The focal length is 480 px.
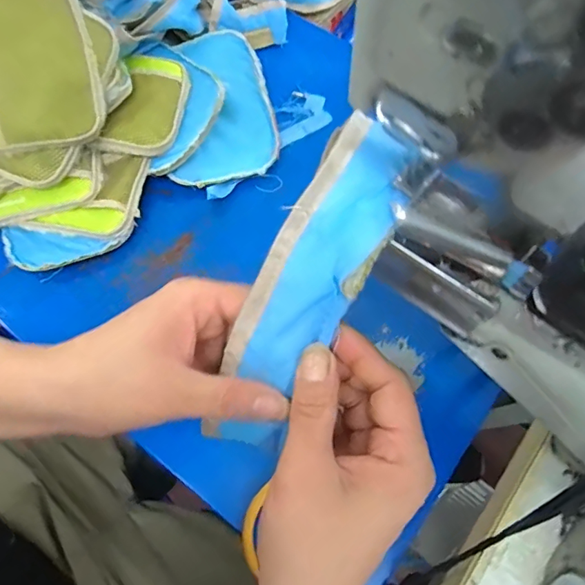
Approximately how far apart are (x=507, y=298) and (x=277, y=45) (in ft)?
1.794

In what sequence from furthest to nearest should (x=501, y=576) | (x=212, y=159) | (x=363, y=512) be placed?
(x=212, y=159), (x=501, y=576), (x=363, y=512)

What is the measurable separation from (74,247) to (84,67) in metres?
0.184

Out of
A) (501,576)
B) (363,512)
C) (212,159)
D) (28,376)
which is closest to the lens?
(363,512)

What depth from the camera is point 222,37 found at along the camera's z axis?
23.27 inches

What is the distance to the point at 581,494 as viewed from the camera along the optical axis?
26.3cm

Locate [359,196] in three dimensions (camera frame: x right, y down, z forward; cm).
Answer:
(3.6, -5.1, 25.2)

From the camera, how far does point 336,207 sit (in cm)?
25.1

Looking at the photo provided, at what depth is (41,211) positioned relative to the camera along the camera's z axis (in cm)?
51.3

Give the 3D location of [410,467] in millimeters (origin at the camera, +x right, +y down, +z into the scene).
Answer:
(55, 81, 221)

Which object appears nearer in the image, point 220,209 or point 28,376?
point 28,376

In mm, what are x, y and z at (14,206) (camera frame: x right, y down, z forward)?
(-299, -92, 513)

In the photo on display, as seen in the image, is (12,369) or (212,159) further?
(212,159)

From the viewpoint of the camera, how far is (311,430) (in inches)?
8.97

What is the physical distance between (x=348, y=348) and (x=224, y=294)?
0.246ft

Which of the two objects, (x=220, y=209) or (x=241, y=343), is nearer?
(x=241, y=343)

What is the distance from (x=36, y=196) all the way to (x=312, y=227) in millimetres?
394

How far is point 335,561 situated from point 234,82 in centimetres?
52.4

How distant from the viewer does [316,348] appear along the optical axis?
0.246 m

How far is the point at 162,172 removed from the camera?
0.539 m

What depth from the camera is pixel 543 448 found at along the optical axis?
1.248 ft

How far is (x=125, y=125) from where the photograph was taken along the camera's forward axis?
0.533 m

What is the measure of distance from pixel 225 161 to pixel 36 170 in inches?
7.83
